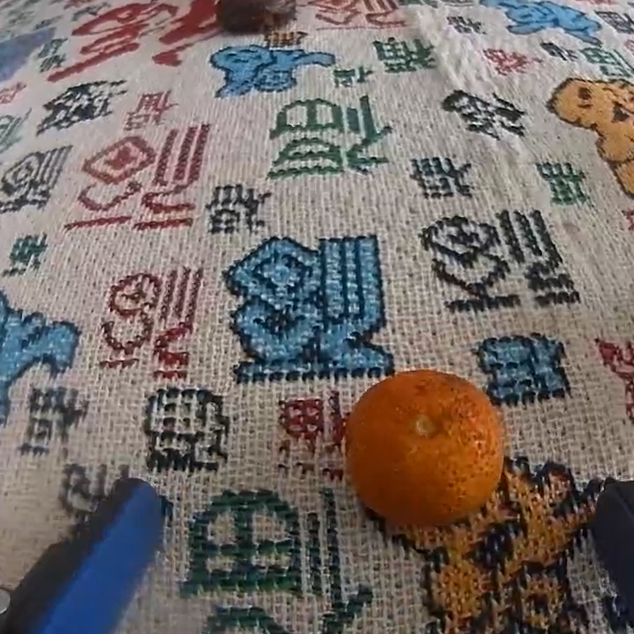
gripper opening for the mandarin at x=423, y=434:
30 mm
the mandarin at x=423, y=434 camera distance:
100 mm
